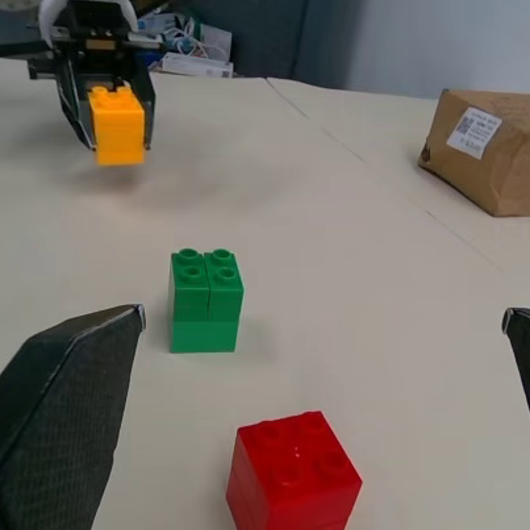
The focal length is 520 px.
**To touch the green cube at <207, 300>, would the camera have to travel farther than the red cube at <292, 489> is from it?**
yes

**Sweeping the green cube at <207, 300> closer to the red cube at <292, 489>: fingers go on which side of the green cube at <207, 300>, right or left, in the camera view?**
left

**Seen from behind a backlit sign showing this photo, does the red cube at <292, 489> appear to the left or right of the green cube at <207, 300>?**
left

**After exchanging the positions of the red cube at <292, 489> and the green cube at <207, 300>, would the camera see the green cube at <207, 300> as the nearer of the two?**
yes

